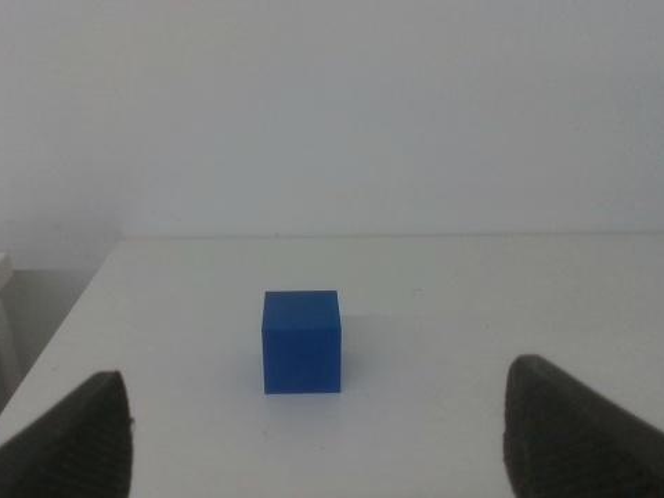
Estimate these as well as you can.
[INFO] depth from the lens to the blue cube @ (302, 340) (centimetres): 40.2
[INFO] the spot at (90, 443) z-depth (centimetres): 9.7
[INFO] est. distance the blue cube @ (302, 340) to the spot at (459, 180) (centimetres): 30.3
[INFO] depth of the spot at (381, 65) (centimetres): 58.3
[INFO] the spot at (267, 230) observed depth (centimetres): 65.2
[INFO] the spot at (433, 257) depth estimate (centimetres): 61.4
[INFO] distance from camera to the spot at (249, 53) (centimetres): 57.4
